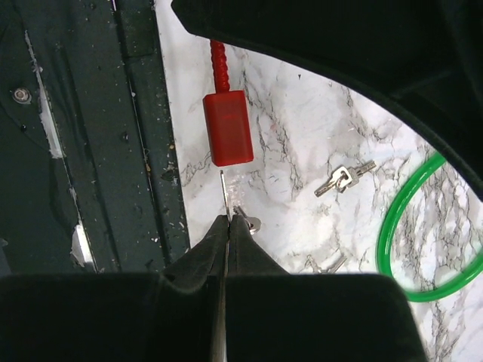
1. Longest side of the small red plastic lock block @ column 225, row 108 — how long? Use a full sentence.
The estimated length of the small red plastic lock block @ column 225, row 108 is 3.0 cm.
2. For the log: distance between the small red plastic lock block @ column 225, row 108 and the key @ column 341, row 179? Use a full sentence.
The Euclidean distance from the small red plastic lock block @ column 225, row 108 to the key @ column 341, row 179 measures 21.7 cm.
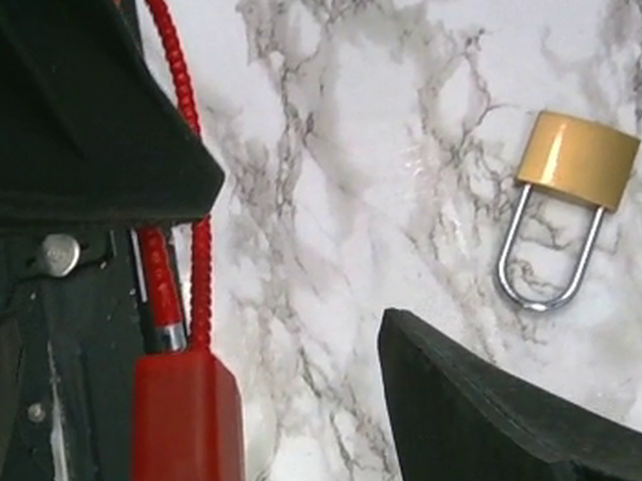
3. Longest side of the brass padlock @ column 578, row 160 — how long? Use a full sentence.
The estimated length of the brass padlock @ column 578, row 160 is 11.2 cm.
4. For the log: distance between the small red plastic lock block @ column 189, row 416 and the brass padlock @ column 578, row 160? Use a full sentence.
The Euclidean distance from the small red plastic lock block @ column 189, row 416 to the brass padlock @ column 578, row 160 measures 34.9 cm.
